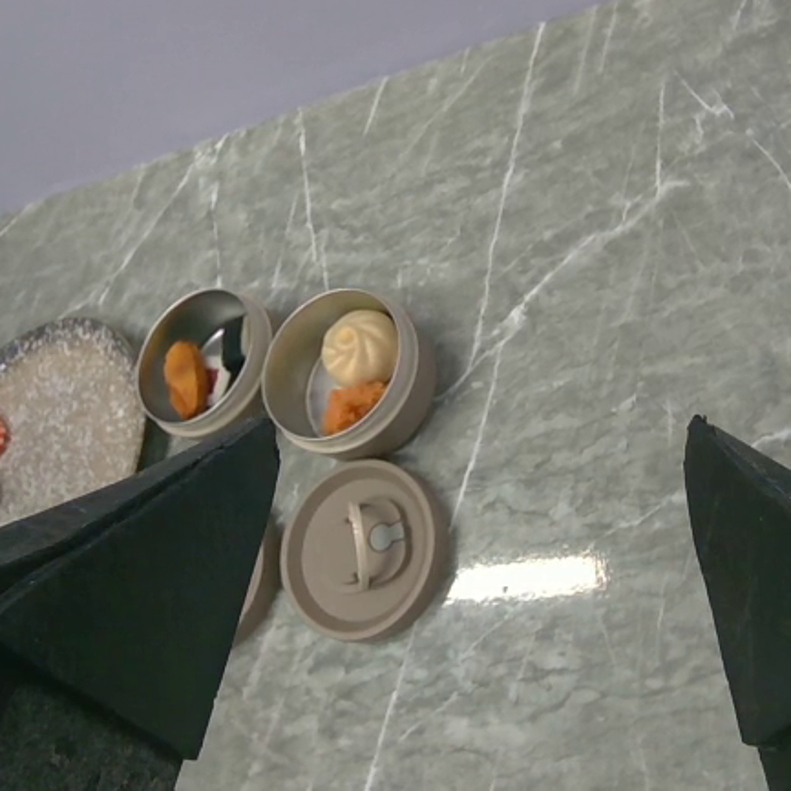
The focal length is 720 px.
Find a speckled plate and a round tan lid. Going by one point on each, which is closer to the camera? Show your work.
Speckled plate: at (59, 380), depth ≈ 64.1 cm
Round tan lid: at (364, 548), depth ≈ 44.0 cm
Comparison: 44.0 < 64.1
Closer to the camera: round tan lid
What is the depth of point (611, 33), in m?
0.570
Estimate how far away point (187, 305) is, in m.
0.554
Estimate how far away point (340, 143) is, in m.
0.635
